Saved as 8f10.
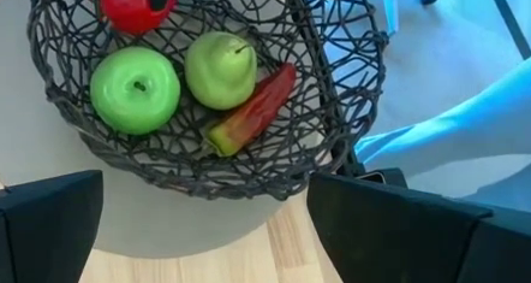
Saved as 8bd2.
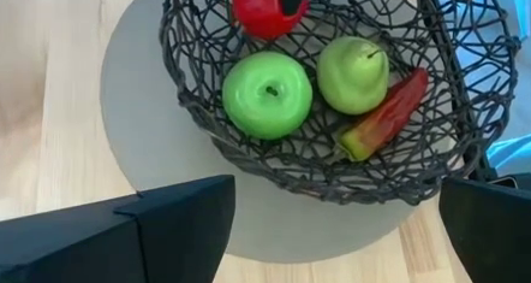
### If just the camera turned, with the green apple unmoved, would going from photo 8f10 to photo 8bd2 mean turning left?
Yes.

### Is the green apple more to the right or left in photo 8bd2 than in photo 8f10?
Right.

